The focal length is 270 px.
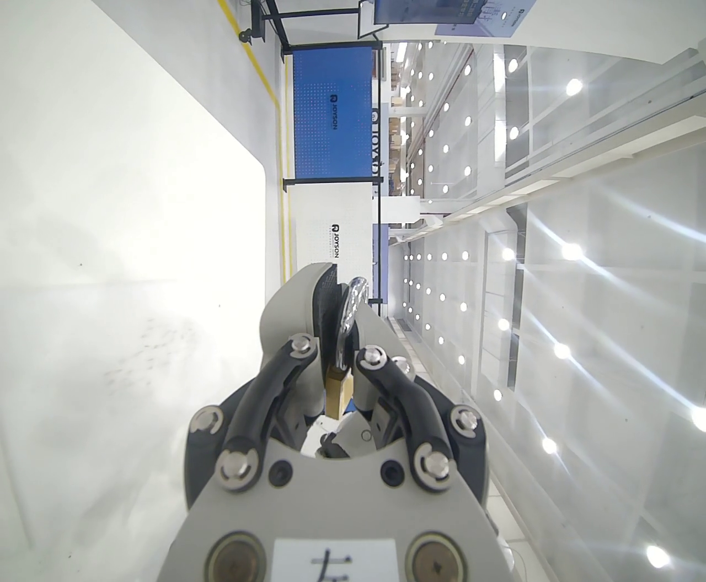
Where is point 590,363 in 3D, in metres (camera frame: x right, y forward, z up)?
(5.132, 5.195, -1.490)

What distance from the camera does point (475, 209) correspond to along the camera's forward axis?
327.59 inches

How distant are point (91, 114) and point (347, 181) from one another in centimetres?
314.0

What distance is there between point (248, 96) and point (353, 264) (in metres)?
1.974

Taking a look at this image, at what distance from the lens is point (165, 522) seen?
331mm

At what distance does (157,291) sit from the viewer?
310 millimetres

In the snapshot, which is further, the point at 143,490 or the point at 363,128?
the point at 363,128

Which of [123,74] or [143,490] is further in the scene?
[143,490]

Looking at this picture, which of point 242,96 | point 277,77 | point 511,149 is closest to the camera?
point 242,96

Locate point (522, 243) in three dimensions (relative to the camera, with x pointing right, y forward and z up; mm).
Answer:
(4959, 7181, 1349)

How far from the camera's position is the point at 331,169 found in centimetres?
310.1

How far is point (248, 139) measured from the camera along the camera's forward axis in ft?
6.976

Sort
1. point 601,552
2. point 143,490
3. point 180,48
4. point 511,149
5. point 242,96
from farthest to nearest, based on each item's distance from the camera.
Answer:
point 511,149 → point 601,552 → point 242,96 → point 180,48 → point 143,490

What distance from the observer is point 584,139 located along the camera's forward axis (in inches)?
196.44

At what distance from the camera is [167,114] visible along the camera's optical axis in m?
0.310

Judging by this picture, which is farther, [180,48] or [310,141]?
[310,141]

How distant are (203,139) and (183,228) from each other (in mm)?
149

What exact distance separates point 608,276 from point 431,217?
232.31 inches

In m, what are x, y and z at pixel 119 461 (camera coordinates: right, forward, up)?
(-0.235, 0.258, -0.178)

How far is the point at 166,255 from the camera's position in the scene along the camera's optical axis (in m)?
0.324

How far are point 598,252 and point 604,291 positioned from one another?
85.3cm

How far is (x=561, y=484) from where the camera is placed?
524.5 cm

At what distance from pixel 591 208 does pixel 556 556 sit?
7535mm
